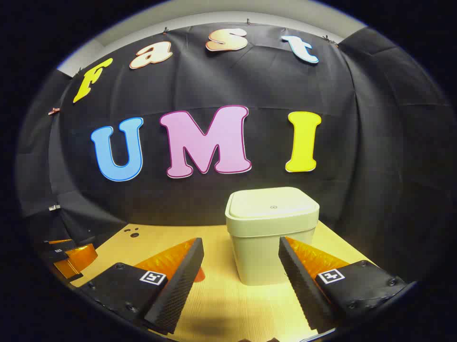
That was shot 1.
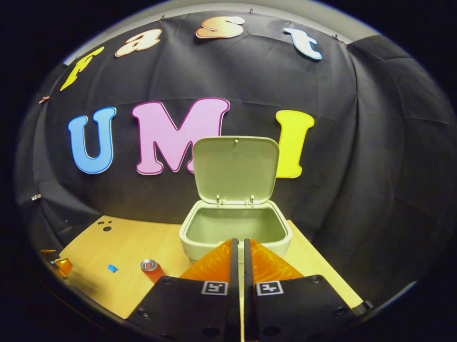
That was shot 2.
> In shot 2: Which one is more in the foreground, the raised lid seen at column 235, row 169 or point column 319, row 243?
raised lid seen at column 235, row 169
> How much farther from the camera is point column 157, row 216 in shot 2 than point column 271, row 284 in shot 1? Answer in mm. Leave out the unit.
346
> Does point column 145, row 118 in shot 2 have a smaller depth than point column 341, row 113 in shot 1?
yes
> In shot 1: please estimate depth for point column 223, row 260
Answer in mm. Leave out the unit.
462
